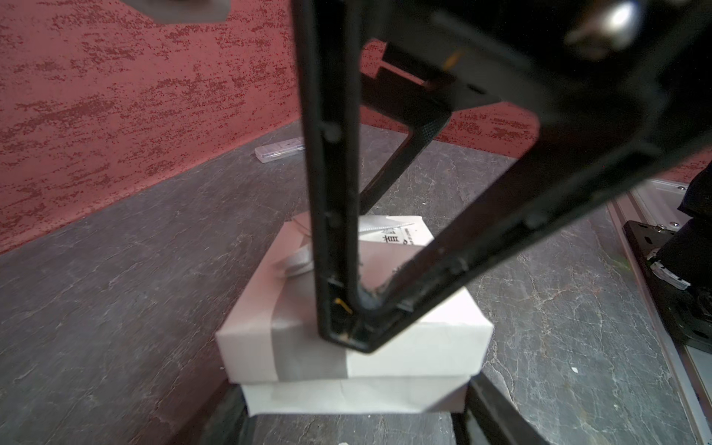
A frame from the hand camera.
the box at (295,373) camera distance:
7.0cm.
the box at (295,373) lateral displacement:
Left by 1.6cm.
